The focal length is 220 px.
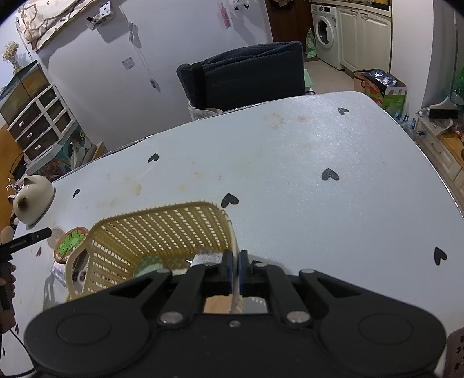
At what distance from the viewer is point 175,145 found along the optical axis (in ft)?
1.477

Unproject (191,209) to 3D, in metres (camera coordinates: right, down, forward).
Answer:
(-0.046, 0.007, 0.217)

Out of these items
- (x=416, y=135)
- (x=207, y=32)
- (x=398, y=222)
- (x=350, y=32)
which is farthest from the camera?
(x=350, y=32)

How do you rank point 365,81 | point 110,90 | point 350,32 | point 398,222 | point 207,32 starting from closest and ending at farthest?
1. point 398,222
2. point 207,32
3. point 110,90
4. point 365,81
5. point 350,32

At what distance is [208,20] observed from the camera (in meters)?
0.700

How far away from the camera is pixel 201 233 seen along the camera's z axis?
243 mm

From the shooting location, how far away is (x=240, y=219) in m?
0.303

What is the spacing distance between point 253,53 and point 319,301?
63.7 centimetres

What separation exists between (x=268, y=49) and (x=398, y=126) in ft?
1.342

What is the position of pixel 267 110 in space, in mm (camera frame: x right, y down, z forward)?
(69, -204, 446)

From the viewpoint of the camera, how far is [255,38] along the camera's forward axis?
31.35 inches

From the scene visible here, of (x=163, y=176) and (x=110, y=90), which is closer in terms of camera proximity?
(x=163, y=176)

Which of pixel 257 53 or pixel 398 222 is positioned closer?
pixel 398 222

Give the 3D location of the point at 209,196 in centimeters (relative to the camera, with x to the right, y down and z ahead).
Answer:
(-4.3, -0.8, 34.1)

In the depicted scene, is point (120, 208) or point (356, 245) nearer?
point (356, 245)

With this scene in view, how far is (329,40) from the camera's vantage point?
180.6 centimetres

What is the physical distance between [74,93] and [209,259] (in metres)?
1.236

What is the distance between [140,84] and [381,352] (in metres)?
1.197

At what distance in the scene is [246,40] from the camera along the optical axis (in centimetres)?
79.8

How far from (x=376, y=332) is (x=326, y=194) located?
26.9cm

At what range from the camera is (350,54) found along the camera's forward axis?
163.0cm

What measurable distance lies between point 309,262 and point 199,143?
1.031ft

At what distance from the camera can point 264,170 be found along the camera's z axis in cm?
34.6
